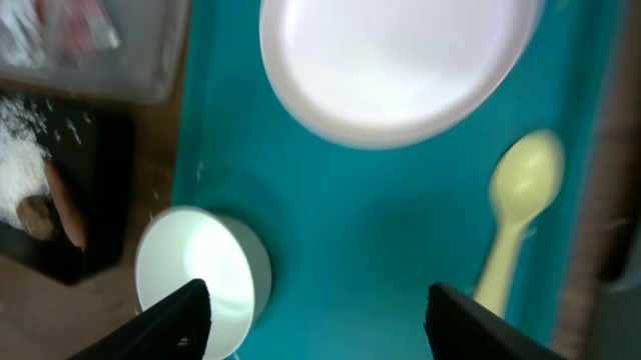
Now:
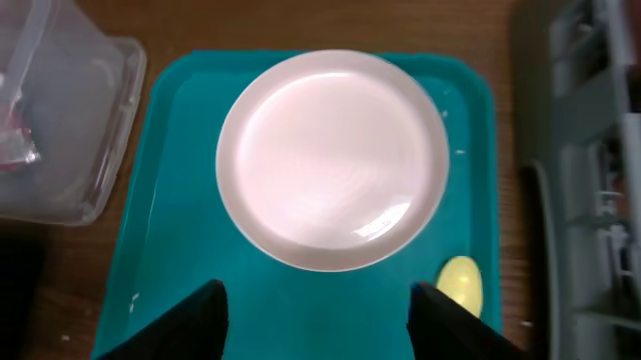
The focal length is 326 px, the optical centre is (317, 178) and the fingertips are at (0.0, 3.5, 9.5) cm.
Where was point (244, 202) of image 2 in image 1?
[294, 78]
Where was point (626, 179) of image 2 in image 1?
out of view
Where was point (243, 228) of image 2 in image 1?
[291, 104]
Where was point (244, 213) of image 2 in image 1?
[293, 89]
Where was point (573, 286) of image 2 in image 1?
out of view
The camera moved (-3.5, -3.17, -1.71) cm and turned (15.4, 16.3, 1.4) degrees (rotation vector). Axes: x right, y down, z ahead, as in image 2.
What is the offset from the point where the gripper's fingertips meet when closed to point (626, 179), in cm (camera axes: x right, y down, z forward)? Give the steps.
In image 1: out of view, so can't triangulate
Depth by eye ≈ 16.6 cm
Right of the camera ≈ 15.9 cm
Down from the camera ≈ 0.0 cm
Offset = (right, down, depth) - fingertips = (15.9, 0.0, 16.6) - (0.0, 3.5, 9.5) = (15.9, -3.5, 7.1) cm
Would the fingertips close on that exact spot? no
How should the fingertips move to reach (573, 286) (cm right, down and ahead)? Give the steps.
In image 1: out of view, so can't triangulate
Depth by eye ≈ 19.6 cm
Right of the camera ≈ 15.6 cm
Down from the camera ≈ 6.6 cm
Offset = (right, down, depth) - fingertips = (15.6, 6.6, 19.6) - (0.0, 3.5, 9.5) = (15.6, 3.1, 10.1) cm
Would the fingertips close on that exact spot? no
